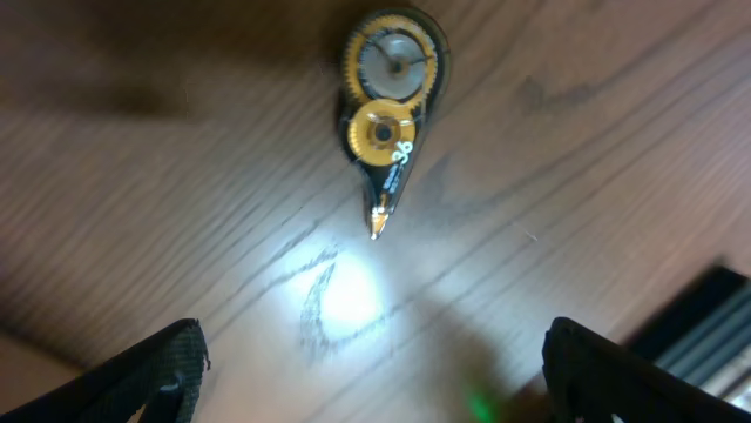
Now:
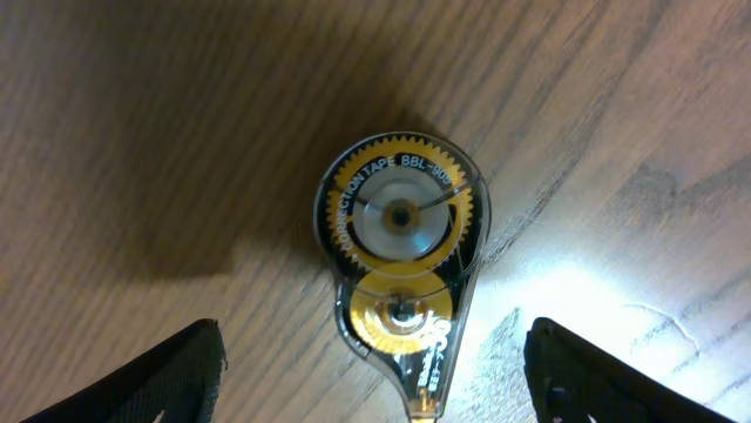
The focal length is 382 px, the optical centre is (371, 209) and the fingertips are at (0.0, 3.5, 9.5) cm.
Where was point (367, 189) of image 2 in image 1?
[381, 43]
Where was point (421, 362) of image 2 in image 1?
[388, 171]
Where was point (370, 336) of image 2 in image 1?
[358, 148]
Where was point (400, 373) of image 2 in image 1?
[372, 177]
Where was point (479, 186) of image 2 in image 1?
[444, 57]
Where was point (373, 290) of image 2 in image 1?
[369, 115]
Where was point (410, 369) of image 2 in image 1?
[379, 176]
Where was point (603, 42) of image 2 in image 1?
out of view
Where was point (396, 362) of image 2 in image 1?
[371, 170]
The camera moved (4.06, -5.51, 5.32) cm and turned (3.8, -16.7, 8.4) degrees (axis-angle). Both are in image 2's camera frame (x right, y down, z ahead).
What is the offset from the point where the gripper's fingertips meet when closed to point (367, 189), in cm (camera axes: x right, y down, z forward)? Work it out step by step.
Match in image 1: (381, 43)
Lens distortion: small
Without the rotation = (381, 43) rotated by (-3.8, 16.7, -8.4) degrees = (471, 58)
Parallax in y = 58 − 189 = -131 px
Pixels from centre = 58 − 209 = -151 px
Depth = (focal length × move down − pixels from centre × move ahead) ÷ parallax = (382 × (-5.51) − (-151) × 5.32) ÷ (-131) = (-2104.82 − (-803.32)) ÷ (-131) = -1301.5 ÷ (-131) = 9.9 cm
Right of the camera = (x − centre x) × depth ÷ focal length = (367 − 371) × 9.9 ÷ 382 = -0.1 cm
Down from the camera = (y − centre y) × depth ÷ focal length = (189 − 209) × 9.9 ÷ 382 = -0.5 cm
From the fingertips = (right, down, depth) − fingertips = (-0.1, -0.5, 9.9) − (0.0, 3.5, 9.5) = (-0.1, -4.0, 0.4) cm
Between the fingers? no
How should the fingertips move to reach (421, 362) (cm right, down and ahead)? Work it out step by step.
Match in image 1: (388, 171)
Lens distortion: small
Without the rotation = (388, 171) rotated by (-3.8, 16.7, -8.4) degrees = (499, 184)
Parallax in y = 184 − 362 = -178 px
Pixels from centre = 184 − 209 = -25 px
Depth = (focal length × move down − pixels from centre × move ahead) ÷ parallax = (382 × (-5.51) − (-25) × 5.32) ÷ (-178) = (-2104.82 − (-133)) ÷ (-178) = -1971.82 ÷ (-178) = 11.1 cm
Right of the camera = (x − centre x) × depth ÷ focal length = (421 − 371) × 11.1 ÷ 382 = 1.5 cm
Down from the camera = (y − centre y) × depth ÷ focal length = (362 − 209) × 11.1 ÷ 382 = 4.4 cm
From the fingertips = (right, down, depth) − fingertips = (1.5, 4.4, 11.1) − (0.0, 3.5, 9.5) = (1.5, 0.9, 1.6) cm
Between the fingers? maybe
